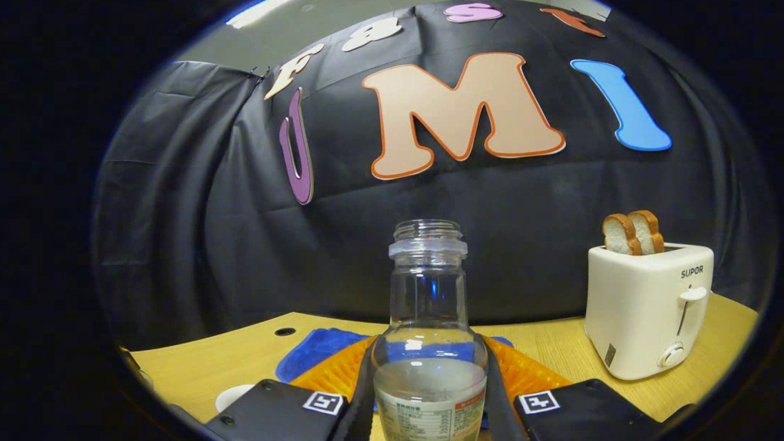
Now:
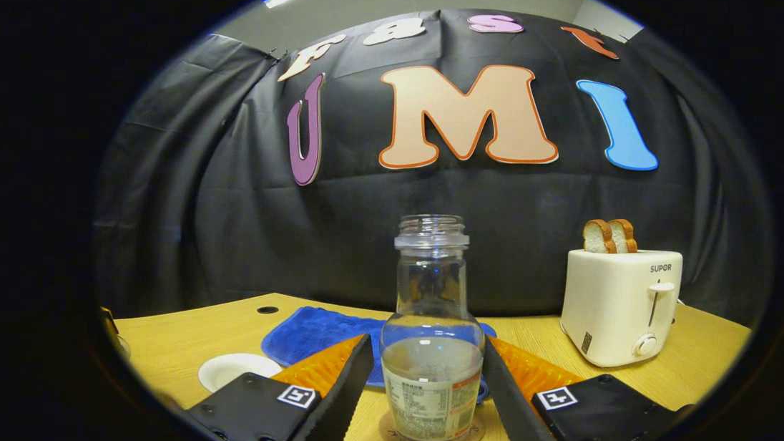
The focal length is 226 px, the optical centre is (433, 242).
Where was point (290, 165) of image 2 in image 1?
[290, 185]
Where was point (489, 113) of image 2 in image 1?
[483, 106]
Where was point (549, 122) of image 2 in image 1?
[549, 108]
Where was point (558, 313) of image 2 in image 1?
[582, 316]
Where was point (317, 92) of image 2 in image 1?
[298, 108]
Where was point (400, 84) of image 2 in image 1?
[382, 87]
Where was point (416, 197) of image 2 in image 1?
[417, 205]
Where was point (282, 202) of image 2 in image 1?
[287, 224]
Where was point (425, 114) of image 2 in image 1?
[413, 116]
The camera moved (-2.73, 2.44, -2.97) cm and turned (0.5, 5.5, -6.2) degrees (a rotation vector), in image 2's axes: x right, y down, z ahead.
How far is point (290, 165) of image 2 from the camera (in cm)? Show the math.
In image 1: (290, 185)
Lens distortion: too large to triangulate
Depth: about 52.3 cm
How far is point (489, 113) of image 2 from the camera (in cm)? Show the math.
In image 1: (483, 106)
Lens distortion: too large to triangulate
Depth: about 39.6 cm
